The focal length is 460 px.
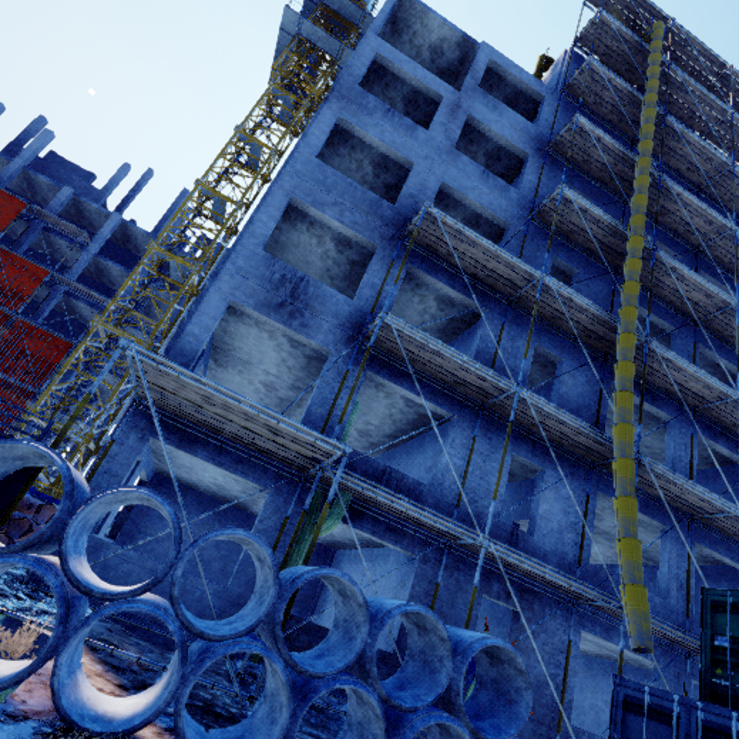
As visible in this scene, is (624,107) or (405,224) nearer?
(405,224)

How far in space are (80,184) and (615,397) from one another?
1842 inches

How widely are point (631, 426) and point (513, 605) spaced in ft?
17.7

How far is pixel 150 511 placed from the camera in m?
15.9

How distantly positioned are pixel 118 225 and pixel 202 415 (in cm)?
3605

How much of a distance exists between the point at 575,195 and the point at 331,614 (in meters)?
16.4

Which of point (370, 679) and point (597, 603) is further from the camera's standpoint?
point (597, 603)

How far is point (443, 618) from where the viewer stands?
1060 centimetres

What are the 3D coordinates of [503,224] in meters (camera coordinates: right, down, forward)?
(4.73, -5.11, 17.00)

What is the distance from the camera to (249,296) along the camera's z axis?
11799 mm

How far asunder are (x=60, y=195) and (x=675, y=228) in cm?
4080

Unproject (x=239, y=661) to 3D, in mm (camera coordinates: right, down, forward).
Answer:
(-2529, 5697, 8349)

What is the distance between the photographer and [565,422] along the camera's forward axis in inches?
492

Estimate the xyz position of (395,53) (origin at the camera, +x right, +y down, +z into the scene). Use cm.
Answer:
(89, -1163, 1790)

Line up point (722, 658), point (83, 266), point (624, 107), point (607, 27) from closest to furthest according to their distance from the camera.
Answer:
point (722, 658)
point (624, 107)
point (607, 27)
point (83, 266)

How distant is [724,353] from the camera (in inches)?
751

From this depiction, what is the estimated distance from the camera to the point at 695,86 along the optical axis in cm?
2302

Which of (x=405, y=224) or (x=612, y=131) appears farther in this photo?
(x=612, y=131)

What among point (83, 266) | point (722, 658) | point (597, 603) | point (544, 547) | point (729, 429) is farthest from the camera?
point (83, 266)

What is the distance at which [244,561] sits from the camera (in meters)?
9.37

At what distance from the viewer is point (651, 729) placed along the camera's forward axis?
742cm

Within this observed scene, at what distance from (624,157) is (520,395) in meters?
12.4

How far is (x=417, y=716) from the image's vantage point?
5.21m
